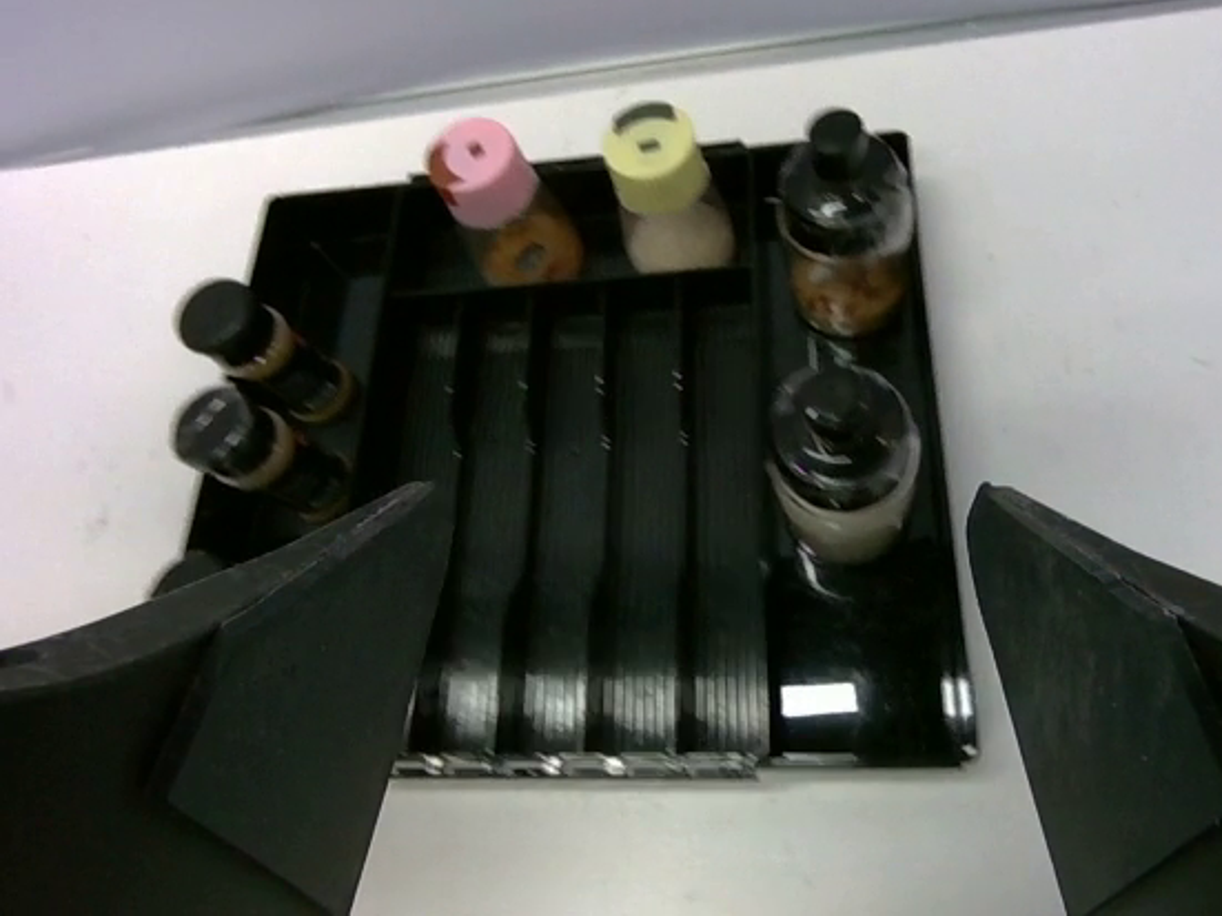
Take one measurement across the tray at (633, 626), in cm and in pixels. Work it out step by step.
Actual size ≈ 32.9 cm
Edge pixels: (572, 161), (646, 776)
Size in the image = sqrt((646 - 572)^2 + (776 - 161)^2) = 619 px
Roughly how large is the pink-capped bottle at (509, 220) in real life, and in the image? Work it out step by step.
Actual size ≈ 9.6 cm
Edge pixels: (455, 124), (544, 280)
Size in the image = sqrt((544 - 455)^2 + (280 - 124)^2) = 180 px
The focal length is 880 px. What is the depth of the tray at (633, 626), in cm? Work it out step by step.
Depth = focal length * actual size / size in the image = 880 * 32.9 / 619 = 46.8 cm
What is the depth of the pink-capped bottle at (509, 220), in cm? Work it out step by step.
Depth = focal length * actual size / size in the image = 880 * 9.6 / 180 = 46.9 cm
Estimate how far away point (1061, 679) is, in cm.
10.7
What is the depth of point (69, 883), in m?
0.068
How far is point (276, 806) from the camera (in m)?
0.094
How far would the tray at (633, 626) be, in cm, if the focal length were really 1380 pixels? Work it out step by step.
Depth = focal length * actual size / size in the image = 1380 * 32.9 / 619 = 73.3 cm
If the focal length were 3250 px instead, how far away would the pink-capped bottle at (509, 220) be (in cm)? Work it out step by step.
Depth = focal length * actual size / size in the image = 3250 * 9.6 / 180 = 173.3 cm
